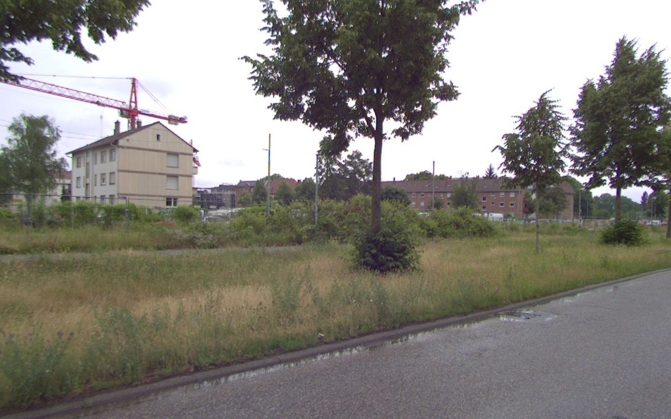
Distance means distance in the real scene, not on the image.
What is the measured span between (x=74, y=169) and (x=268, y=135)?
3848cm

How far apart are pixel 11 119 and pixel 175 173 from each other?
1876cm

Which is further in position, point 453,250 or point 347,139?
point 453,250

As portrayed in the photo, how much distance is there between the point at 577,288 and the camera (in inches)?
432

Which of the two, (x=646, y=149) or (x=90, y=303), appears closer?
(x=90, y=303)

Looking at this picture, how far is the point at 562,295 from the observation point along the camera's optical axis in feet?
33.5

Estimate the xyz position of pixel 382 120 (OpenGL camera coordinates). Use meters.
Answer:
(1.29, 2.35, -13.23)

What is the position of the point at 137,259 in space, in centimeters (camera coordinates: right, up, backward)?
(-505, -124, -1179)

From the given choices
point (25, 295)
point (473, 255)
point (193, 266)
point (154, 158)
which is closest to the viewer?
point (25, 295)

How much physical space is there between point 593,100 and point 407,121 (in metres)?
17.2

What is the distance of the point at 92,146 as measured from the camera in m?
59.5

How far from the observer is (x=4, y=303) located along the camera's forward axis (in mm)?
6982

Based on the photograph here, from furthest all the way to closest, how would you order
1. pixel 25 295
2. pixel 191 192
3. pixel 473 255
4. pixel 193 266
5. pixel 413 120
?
pixel 191 192, pixel 473 255, pixel 413 120, pixel 193 266, pixel 25 295

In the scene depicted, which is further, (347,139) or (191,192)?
(191,192)

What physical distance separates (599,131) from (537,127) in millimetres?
8033

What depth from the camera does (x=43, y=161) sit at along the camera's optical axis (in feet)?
161

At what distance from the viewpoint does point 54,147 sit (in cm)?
5252

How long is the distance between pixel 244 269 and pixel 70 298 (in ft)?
14.0

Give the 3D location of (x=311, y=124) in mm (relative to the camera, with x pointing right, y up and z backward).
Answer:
(-661, 2217, -12860)

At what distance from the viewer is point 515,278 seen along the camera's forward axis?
11.0m

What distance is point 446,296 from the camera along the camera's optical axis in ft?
26.7

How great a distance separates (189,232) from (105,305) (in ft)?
39.8

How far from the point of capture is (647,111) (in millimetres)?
24995
